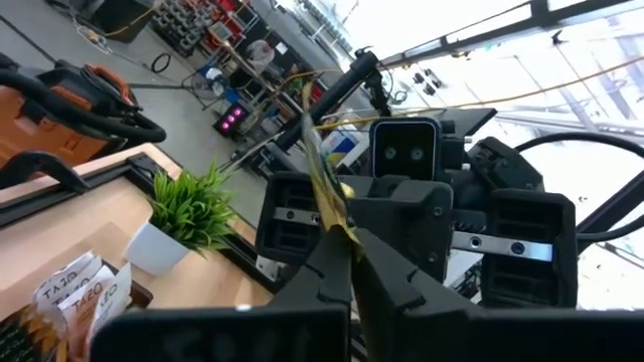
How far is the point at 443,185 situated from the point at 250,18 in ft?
15.40

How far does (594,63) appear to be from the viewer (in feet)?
8.55

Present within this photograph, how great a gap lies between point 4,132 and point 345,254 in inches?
65.84

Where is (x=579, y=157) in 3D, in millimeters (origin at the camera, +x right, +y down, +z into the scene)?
(2183, -229, 2769)

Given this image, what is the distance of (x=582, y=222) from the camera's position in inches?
24.09

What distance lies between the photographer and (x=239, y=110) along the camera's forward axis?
4180 mm

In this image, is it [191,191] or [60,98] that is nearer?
[191,191]

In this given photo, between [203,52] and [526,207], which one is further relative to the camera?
[203,52]

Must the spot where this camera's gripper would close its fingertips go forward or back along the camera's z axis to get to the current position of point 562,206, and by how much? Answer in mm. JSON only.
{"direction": "forward", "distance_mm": 55}

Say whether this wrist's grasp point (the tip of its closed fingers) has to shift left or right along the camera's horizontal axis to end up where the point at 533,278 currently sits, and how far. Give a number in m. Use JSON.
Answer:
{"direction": "right", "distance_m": 0.101}

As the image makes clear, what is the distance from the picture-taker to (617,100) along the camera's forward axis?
2.66 metres

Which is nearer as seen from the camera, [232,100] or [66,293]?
[66,293]

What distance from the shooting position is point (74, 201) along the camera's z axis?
42.7cm

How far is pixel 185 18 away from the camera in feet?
13.69

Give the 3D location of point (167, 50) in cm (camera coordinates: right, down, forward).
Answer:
(-213.8, -181.2, 439.4)

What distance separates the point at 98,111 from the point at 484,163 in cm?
152.3

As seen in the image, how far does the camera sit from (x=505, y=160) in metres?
0.25

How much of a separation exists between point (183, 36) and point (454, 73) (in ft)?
11.43

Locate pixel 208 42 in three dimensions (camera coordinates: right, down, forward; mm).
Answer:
(-1524, -1857, 4255)

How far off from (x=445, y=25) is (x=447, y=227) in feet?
12.51

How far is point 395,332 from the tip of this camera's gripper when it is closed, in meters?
0.05

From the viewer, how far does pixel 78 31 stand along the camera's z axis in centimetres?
309.9

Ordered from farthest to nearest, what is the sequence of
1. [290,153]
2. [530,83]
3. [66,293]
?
1. [530,83]
2. [290,153]
3. [66,293]

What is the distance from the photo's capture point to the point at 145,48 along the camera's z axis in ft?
13.23

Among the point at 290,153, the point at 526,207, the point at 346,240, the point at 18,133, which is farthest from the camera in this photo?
the point at 18,133

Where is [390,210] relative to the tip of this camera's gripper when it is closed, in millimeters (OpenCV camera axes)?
(22, -6, 49)

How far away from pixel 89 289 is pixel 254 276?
0.37 metres
